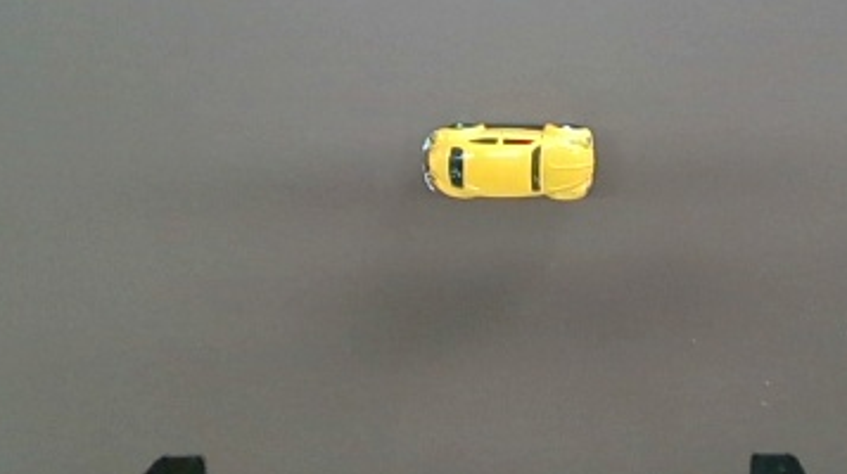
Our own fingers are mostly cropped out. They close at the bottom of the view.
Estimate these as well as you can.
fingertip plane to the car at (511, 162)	409 millimeters.
